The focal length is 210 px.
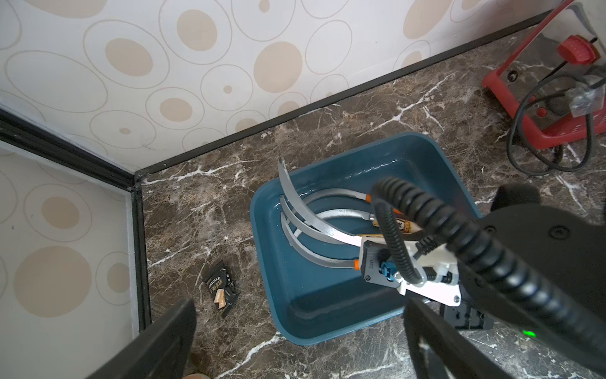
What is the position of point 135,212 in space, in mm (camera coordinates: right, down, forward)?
(-407, 55, 521)

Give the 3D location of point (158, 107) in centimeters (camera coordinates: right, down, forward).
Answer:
(-27.8, -14.9, 41.5)

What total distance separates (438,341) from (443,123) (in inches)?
19.86

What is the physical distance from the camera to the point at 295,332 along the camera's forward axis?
0.316 metres

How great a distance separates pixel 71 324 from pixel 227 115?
44.1cm

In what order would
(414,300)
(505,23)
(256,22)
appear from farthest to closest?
(505,23) → (256,22) → (414,300)

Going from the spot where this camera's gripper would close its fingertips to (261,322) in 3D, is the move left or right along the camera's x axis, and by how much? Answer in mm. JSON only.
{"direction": "left", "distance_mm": 70}

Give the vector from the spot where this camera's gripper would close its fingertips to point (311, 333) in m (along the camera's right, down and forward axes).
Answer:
(0.017, 0.148, 0.215)

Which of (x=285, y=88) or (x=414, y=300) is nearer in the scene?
(x=414, y=300)

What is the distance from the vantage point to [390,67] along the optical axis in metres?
0.535

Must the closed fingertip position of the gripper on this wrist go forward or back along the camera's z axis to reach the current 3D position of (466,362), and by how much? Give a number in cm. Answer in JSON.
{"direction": "back", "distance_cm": 3.3}

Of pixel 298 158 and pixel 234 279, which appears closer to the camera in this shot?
pixel 234 279

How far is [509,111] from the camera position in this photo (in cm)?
42.6

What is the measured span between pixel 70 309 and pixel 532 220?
575 mm

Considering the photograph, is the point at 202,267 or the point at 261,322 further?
the point at 202,267

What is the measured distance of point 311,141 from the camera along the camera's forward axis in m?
0.484

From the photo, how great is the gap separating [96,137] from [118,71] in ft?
0.525

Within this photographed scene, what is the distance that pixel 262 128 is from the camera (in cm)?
51.8

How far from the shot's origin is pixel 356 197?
421 millimetres

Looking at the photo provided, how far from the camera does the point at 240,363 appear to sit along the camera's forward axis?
14.18 inches

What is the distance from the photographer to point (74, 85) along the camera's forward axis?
0.334m

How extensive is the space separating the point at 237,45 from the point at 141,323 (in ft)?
1.785

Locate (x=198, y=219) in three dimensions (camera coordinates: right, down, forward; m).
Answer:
(-0.217, 0.061, 0.452)

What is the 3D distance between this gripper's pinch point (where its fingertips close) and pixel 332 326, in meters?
0.264

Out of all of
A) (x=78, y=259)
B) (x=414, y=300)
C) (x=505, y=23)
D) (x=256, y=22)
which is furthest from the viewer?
(x=505, y=23)

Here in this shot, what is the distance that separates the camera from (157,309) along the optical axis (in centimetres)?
40.2

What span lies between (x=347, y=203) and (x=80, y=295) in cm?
49.9
